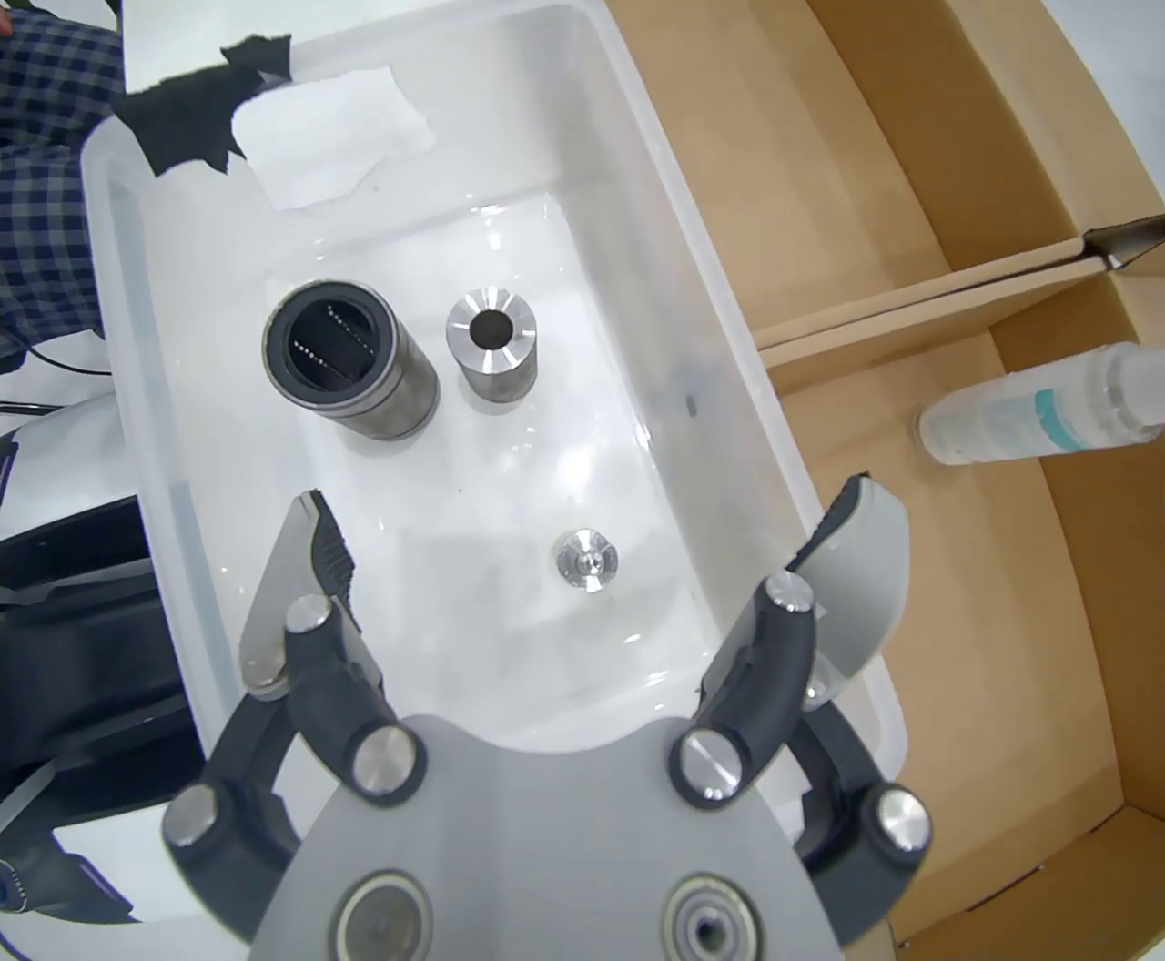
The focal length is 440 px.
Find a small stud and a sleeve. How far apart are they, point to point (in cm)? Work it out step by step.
Small stud: pixel (589, 560), depth ≈ 22.6 cm
Sleeve: pixel (493, 353), depth ≈ 18.4 cm
Gap in the image plane ≈ 10.6 cm
Depth gap = 22.6 - 18.4 = 4.2 cm
Distance = √(gap in the image plane² + depth gap²) = √(10.6² + 4.2²) = 11.4 cm
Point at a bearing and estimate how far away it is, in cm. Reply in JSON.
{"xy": [349, 362], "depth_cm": 19.9}
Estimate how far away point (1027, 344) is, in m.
0.224
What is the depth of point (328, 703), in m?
0.069
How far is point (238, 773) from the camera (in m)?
0.070
